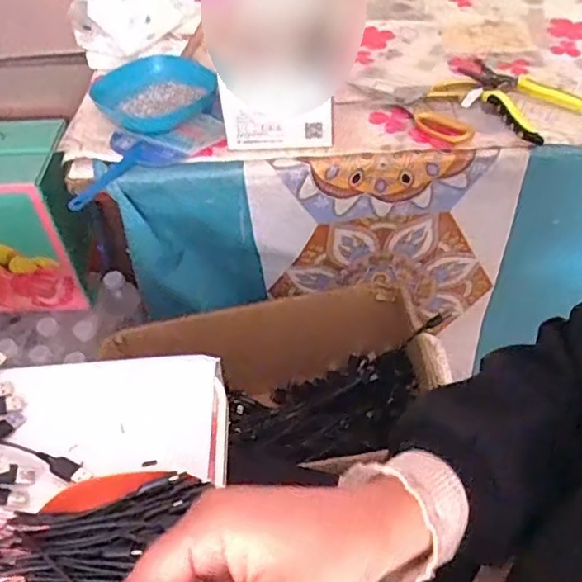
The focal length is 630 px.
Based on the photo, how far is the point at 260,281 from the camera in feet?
2.798

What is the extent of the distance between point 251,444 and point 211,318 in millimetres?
213

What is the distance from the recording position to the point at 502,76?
779mm

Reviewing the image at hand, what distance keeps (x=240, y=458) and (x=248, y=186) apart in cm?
31.8

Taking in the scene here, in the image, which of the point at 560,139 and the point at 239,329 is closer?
the point at 560,139

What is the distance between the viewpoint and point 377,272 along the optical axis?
32.88 inches

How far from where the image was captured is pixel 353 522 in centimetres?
27.1

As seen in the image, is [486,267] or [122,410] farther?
[486,267]

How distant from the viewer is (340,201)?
74.3cm

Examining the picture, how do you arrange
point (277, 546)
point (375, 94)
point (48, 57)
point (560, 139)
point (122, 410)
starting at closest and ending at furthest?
1. point (277, 546)
2. point (122, 410)
3. point (560, 139)
4. point (375, 94)
5. point (48, 57)

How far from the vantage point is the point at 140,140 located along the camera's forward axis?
0.746 m

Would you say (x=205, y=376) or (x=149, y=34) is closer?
(x=205, y=376)

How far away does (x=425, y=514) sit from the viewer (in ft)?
0.920

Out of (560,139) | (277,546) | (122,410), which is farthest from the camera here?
(560,139)

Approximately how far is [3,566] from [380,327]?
1.966 ft

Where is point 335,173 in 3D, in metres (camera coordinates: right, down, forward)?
(0.050, -0.128, 0.710)

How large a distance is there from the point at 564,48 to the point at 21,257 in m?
0.797

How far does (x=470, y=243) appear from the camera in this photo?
807mm

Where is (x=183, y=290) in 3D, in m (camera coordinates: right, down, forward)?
(-0.144, 0.001, 0.858)

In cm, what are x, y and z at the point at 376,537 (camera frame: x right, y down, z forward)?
(3.8, 11.0, 27.0)

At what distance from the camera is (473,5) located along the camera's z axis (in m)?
0.937

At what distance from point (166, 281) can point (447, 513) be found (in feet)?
2.030

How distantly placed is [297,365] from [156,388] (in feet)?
1.427
